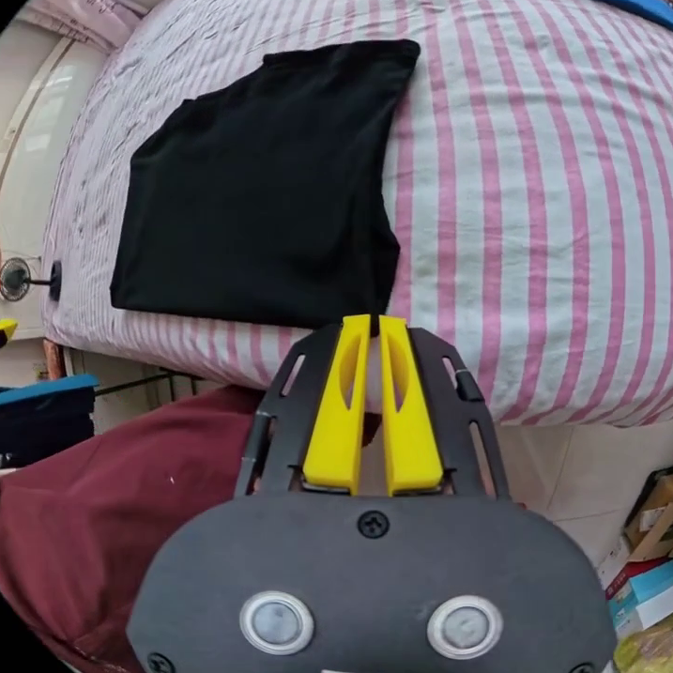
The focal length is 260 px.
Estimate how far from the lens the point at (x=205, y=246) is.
30.2cm.
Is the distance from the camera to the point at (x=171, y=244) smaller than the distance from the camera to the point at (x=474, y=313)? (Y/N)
N.
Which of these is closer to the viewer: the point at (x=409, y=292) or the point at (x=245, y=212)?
The point at (x=409, y=292).
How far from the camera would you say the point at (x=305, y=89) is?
23.0cm.
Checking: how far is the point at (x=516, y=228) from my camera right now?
16.8cm.
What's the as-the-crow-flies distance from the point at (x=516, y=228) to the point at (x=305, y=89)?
28.8cm.
